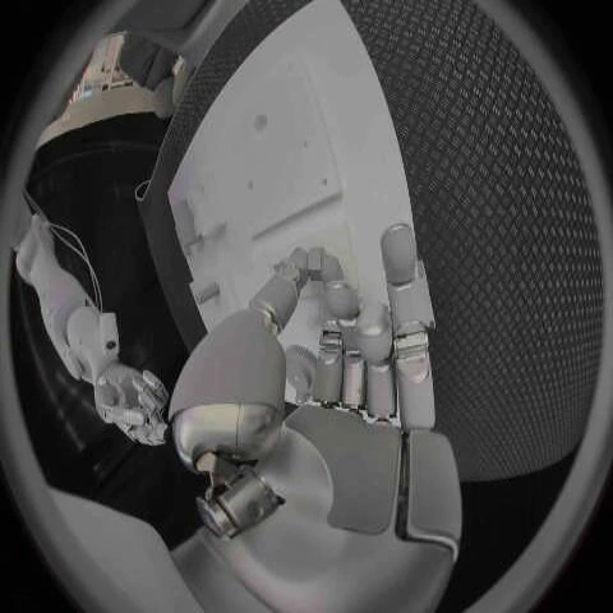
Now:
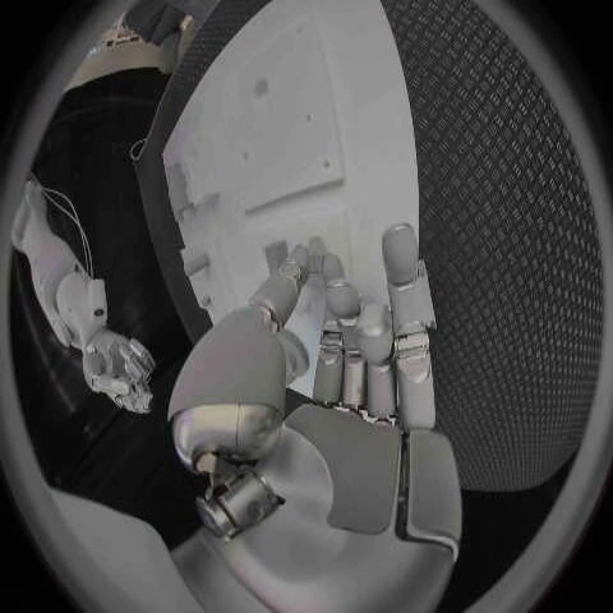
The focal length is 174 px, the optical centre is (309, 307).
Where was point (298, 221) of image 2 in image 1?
[302, 238]
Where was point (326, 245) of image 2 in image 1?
[330, 256]
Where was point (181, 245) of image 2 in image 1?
[190, 278]
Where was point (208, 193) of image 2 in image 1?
[215, 224]
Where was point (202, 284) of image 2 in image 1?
[212, 311]
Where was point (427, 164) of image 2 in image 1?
[413, 167]
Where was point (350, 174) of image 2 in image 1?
[346, 187]
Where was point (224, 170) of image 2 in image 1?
[229, 200]
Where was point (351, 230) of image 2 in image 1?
[352, 239]
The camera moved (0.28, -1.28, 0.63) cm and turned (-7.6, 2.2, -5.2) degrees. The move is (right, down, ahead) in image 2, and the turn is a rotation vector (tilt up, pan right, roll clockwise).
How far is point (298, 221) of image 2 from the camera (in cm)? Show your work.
In image 1: (302, 238)
Lens distortion: too large to triangulate
Depth ≈ 13.7 cm
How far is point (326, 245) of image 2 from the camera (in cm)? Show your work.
In image 1: (330, 256)
Lens distortion: too large to triangulate
Depth ≈ 13.4 cm
